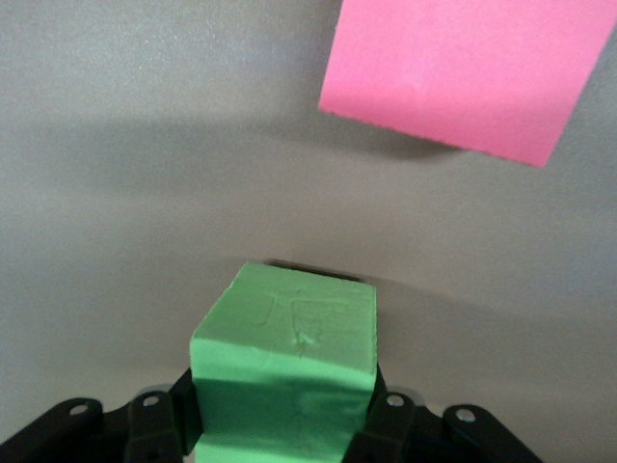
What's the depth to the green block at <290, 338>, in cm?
12.2 cm
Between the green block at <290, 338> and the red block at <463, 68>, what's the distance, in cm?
9.2 cm
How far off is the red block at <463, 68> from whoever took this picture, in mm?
88 mm
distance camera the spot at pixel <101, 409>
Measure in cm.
11.0 cm
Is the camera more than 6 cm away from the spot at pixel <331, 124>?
yes
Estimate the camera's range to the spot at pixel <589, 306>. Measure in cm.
16.2 cm
